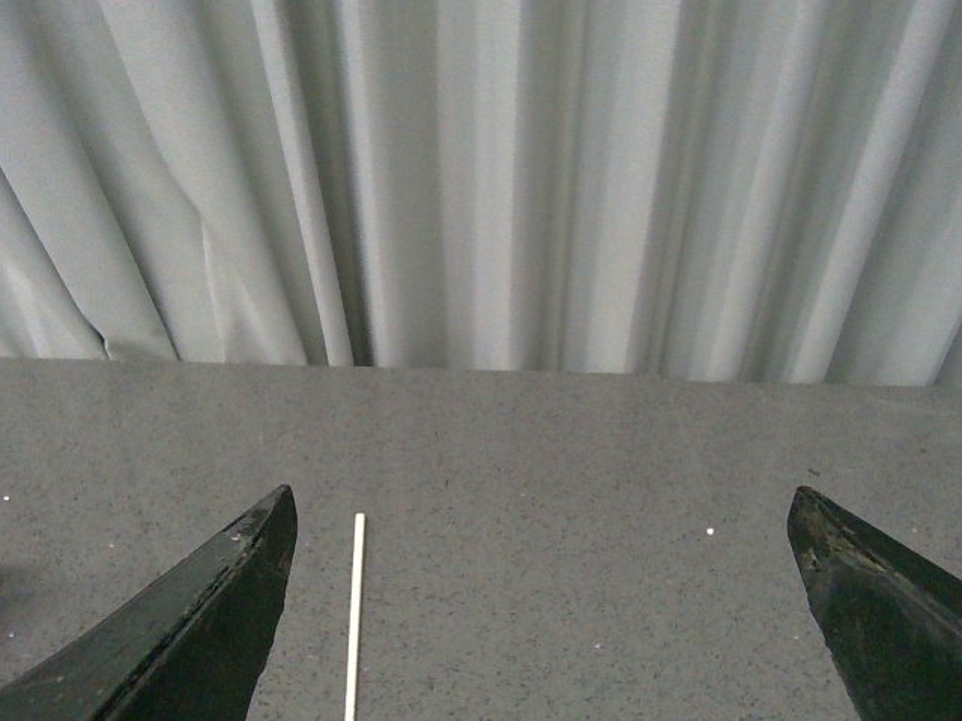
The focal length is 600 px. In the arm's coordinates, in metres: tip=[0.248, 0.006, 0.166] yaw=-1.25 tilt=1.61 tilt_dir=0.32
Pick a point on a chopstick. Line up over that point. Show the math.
Chopstick: pixel (353, 616)
Going straight down, the gripper lands: below the picture
Error right in the picture: about -0.101 m
Error up in the picture: about 0.200 m
Picture right, in the arm's axes = (cos(yaw), sin(yaw)) = (cos(-1.25), sin(-1.25)) = (0.315, -0.949)
Picture up, in the arm's axes = (-sin(yaw), cos(yaw)) = (0.949, 0.315)
Move = error right * picture right + error up * picture up = -0.101 * (0.315, -0.949) + 0.200 * (0.949, 0.315) = (0.158, 0.159) m
New position = tip + move = (0.248, 0.006) + (0.158, 0.159) = (0.406, 0.165) m
Distance to move = sqrt(0.158^2 + 0.159^2) = 0.224 m
Lined up to begin with (within 0.02 m)? 0.224 >= 0.02, so no
